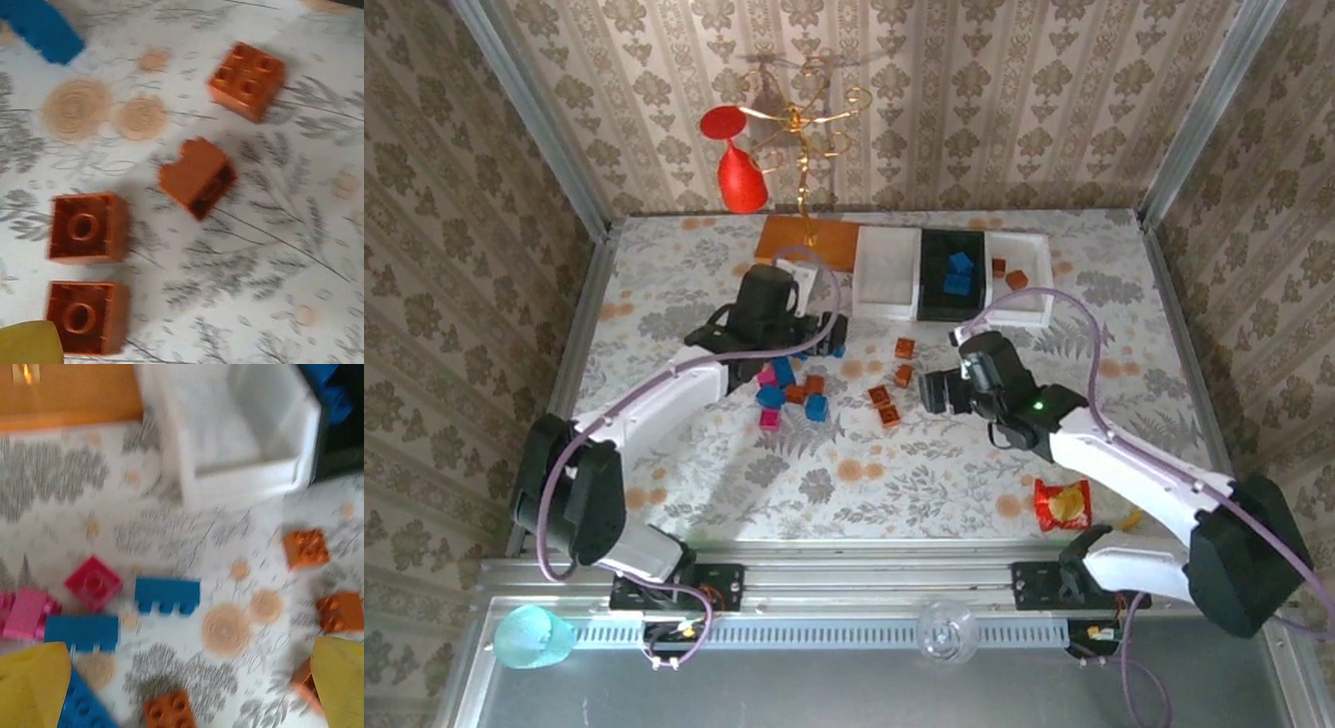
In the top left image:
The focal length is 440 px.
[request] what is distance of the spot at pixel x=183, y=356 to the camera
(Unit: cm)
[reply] The spot at pixel x=183, y=356 sits about 21.1 cm away.
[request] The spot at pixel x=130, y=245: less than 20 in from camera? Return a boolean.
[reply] True
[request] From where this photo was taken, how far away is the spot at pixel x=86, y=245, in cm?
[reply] Somewhere near 22.3 cm.
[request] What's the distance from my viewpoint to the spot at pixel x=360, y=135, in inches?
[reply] Its depth is about 8.7 in.
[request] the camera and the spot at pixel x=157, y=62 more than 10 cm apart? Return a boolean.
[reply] True
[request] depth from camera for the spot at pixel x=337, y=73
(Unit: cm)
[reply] I'd estimate 23.6 cm.
